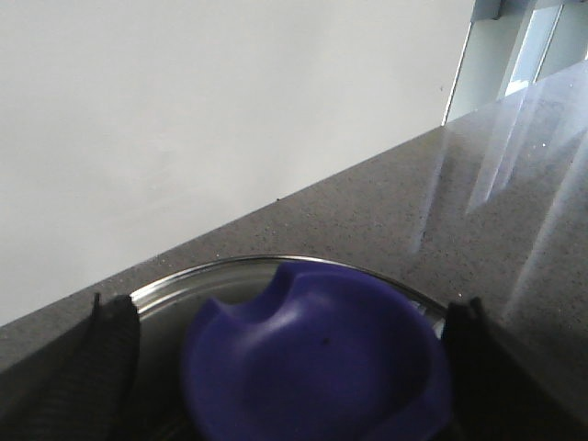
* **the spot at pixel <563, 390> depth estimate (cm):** 7
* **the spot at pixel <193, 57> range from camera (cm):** 35
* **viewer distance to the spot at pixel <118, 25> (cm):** 30
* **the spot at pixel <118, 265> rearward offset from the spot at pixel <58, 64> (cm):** 10
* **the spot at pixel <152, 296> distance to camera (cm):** 19
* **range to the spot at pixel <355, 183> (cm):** 55
